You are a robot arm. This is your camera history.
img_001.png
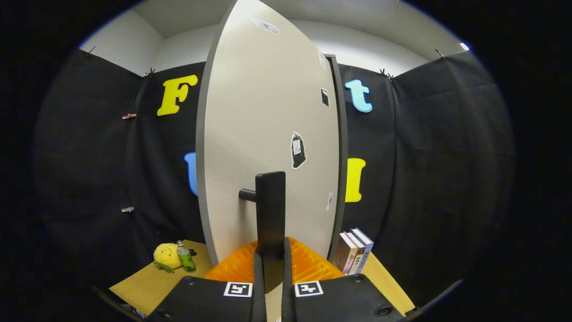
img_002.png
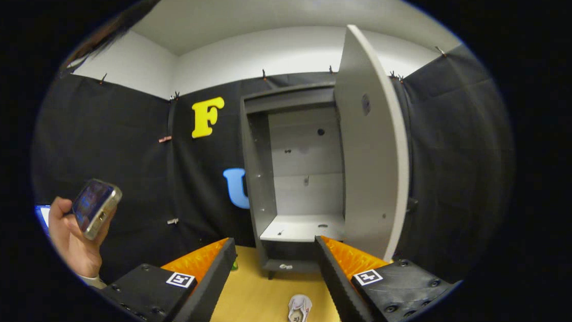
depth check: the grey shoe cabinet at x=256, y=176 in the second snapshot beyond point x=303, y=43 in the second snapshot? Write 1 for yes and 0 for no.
0
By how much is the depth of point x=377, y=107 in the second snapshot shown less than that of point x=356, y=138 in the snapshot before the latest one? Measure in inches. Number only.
30.1
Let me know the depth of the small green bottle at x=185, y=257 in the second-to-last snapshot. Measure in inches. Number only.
19.6
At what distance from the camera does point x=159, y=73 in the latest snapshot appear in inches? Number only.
40.2
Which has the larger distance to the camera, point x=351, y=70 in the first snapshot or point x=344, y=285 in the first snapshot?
point x=351, y=70 in the first snapshot
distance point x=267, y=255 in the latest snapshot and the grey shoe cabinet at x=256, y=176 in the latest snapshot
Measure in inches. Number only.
17.4
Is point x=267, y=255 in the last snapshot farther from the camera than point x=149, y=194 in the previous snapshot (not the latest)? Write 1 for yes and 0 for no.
0
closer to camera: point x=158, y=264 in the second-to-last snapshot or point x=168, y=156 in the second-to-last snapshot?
point x=158, y=264 in the second-to-last snapshot
